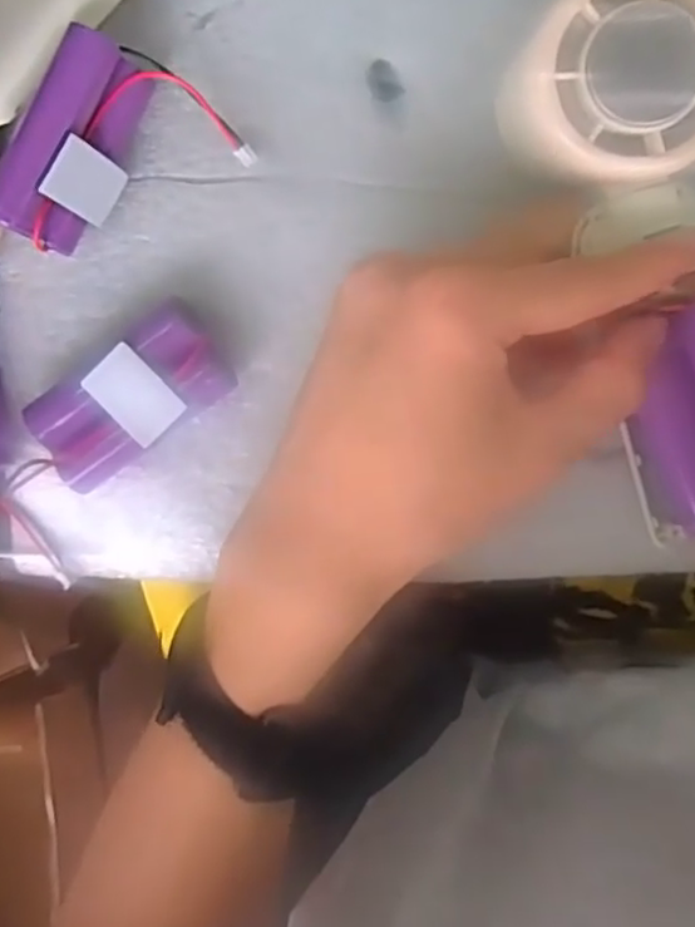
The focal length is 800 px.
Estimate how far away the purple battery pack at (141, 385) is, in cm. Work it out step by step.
Endpoints: (50, 454), (213, 335)
Physical size ≈ 6.8 cm
Size in pixels = √((213 - 50)² + (454 - 335)²) = 202 px
Distance = focal length · physical size / size in pixels = 800 · 6.8 / 202 = 26.9 cm
